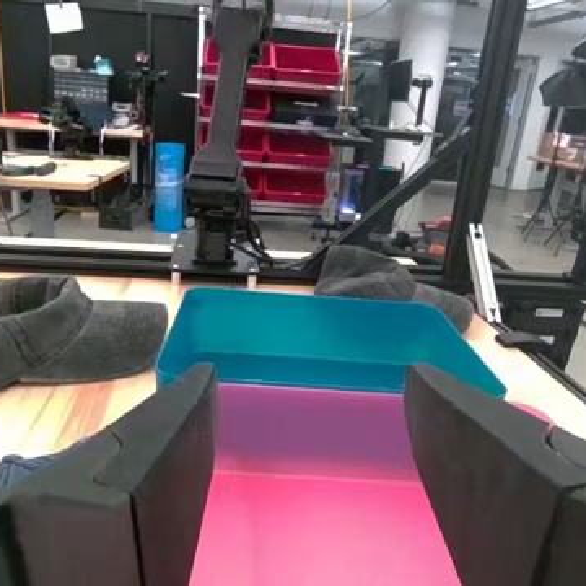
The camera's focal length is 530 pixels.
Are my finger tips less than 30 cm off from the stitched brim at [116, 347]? no
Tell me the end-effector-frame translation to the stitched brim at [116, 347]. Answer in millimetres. Using the gripper's own axes, the move from the fingertips to the stitched brim at [116, 347] is 160 mm to the left, 168 mm down and 375 mm forward.
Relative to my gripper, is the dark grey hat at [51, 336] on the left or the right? Confirmed: left.
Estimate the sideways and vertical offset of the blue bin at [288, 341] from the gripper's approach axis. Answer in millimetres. In gripper coordinates, pointing the fingers straight at the blue bin at [288, 341] calls for a shift of 11 mm to the right and 171 mm down.
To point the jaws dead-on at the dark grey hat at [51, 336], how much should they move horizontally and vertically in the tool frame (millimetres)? Move 210 mm to the left and 143 mm down.
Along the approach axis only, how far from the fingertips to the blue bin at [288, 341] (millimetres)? 398 mm along the approach axis.
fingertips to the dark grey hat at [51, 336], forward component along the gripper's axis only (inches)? 13.6 in or so.
